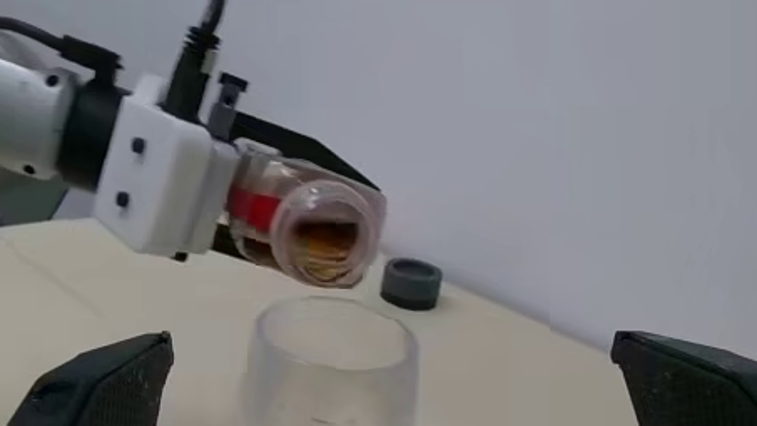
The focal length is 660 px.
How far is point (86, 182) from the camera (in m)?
0.268
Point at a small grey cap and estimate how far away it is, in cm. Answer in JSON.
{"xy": [413, 283], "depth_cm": 65.4}
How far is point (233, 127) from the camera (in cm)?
25.7
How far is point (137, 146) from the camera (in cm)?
23.6
